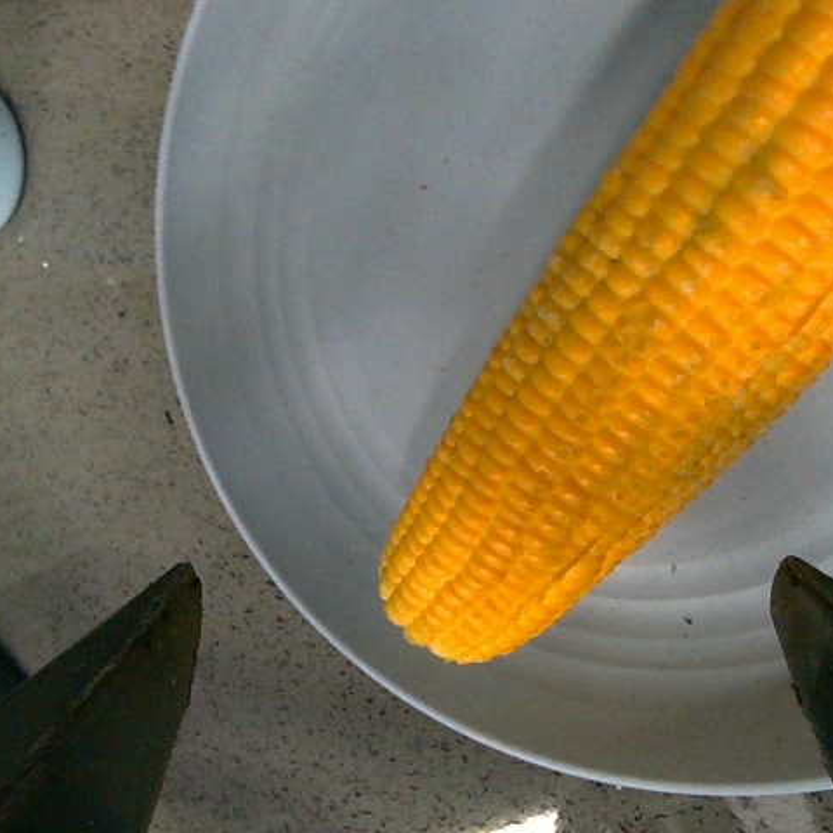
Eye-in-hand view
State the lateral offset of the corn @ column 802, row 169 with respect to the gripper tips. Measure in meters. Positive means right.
0.044

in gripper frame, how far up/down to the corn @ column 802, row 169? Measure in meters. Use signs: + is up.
0.053

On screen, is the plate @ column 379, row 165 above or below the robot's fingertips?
above

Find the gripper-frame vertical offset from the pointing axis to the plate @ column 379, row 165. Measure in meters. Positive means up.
0.039

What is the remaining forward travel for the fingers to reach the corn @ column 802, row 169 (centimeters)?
2.4

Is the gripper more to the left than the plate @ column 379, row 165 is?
nope

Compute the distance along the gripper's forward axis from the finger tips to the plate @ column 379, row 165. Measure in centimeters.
10.8

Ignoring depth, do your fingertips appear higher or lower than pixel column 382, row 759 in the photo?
higher

